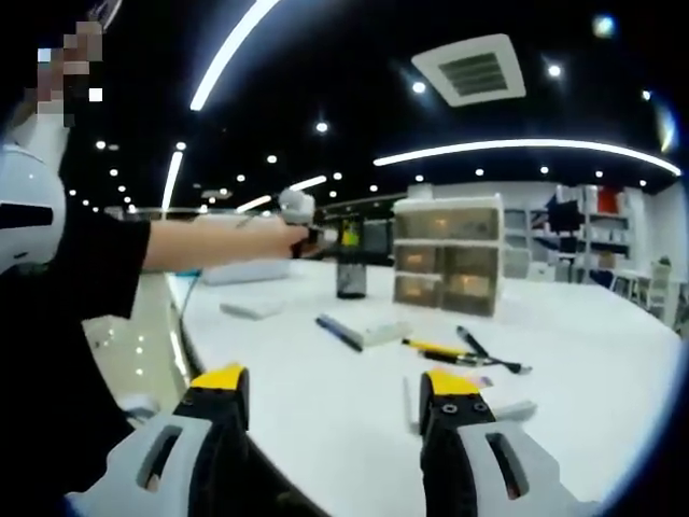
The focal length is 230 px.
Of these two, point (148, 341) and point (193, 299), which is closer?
point (193, 299)

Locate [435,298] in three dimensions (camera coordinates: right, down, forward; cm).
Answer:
(19.3, 6.5, 42.2)

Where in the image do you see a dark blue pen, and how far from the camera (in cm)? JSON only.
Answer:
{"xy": [338, 333], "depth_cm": 32.9}

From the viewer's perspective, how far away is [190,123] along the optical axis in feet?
7.903

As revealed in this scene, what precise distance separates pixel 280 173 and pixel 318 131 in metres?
1.923

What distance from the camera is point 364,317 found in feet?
1.210

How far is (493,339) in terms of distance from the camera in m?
0.266

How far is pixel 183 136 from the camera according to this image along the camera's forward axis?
2708mm

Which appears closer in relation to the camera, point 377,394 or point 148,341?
point 377,394

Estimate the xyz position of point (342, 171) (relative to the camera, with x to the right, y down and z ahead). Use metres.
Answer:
(0.108, -2.169, 4.937)

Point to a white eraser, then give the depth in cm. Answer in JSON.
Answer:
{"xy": [384, 333], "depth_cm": 30.4}

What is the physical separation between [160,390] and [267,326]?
1611 mm

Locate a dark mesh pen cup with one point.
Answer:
(350,275)

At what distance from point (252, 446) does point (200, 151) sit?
185.89 inches

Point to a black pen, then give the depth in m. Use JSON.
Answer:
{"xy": [482, 352], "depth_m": 0.225}

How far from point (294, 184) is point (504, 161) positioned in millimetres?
4810

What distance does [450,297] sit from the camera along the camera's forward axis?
1.308 feet

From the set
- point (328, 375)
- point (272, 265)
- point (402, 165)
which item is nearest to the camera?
point (328, 375)

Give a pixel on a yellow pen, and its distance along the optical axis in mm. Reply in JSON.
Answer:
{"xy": [438, 349], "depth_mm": 251}

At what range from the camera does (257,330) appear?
0.342 meters

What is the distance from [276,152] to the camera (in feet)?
12.821

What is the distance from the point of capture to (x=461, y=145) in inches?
116.69
